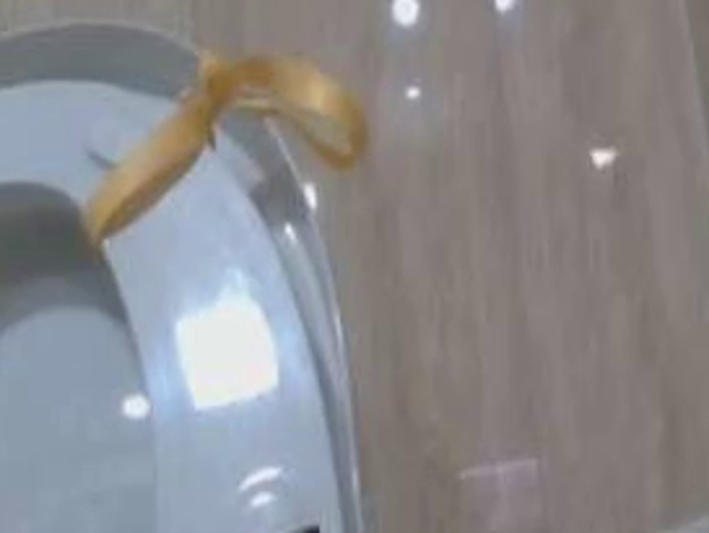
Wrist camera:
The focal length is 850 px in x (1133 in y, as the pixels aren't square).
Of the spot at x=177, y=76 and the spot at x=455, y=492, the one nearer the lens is the spot at x=177, y=76.
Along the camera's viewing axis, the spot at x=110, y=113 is 18.5 inches out.
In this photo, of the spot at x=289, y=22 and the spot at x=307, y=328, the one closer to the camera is the spot at x=307, y=328.
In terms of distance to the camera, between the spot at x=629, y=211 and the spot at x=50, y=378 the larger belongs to the spot at x=629, y=211.
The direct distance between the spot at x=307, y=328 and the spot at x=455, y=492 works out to 12.7 inches.
